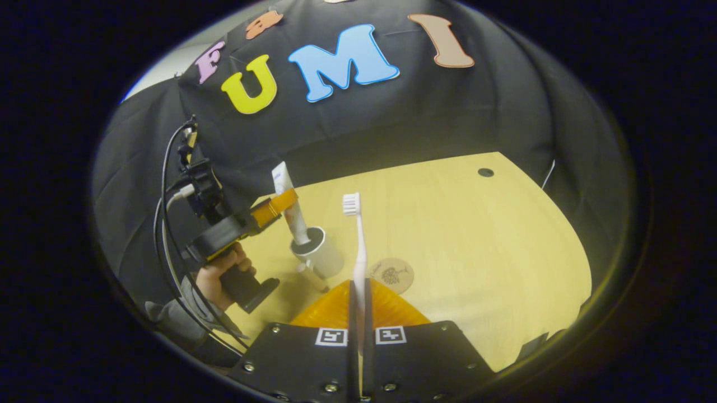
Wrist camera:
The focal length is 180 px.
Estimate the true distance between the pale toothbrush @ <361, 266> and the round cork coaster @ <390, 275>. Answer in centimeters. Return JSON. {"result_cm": 19.3}
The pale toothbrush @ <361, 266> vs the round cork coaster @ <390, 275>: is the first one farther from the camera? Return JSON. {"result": false}
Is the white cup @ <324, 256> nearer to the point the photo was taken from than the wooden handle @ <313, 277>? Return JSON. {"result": false}
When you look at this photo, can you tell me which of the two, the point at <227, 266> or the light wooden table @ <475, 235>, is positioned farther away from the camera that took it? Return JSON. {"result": "light wooden table @ <475, 235>"}
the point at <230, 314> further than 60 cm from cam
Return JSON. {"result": false}
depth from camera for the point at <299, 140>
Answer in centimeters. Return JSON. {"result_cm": 65.4}
